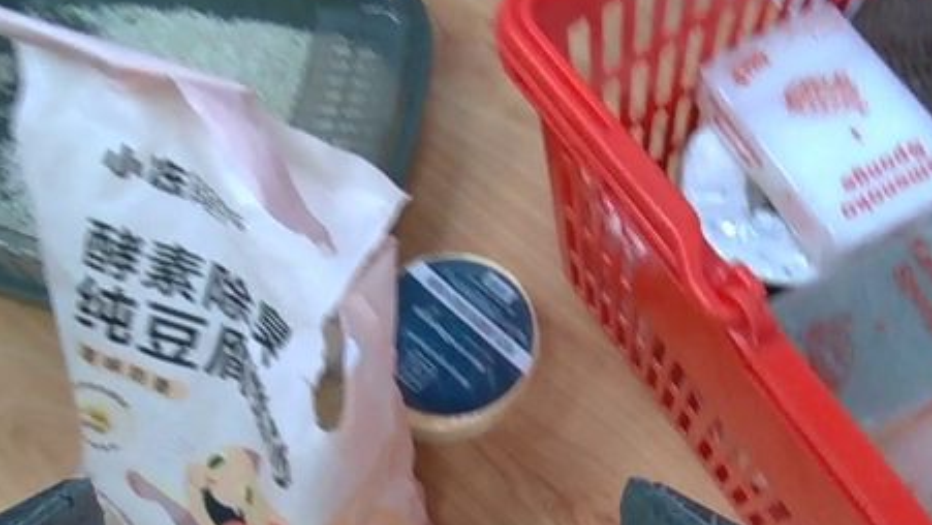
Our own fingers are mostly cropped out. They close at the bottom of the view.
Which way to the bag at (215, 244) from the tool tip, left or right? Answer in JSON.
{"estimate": "left"}

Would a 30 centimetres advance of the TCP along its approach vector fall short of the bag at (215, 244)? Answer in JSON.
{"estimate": false}

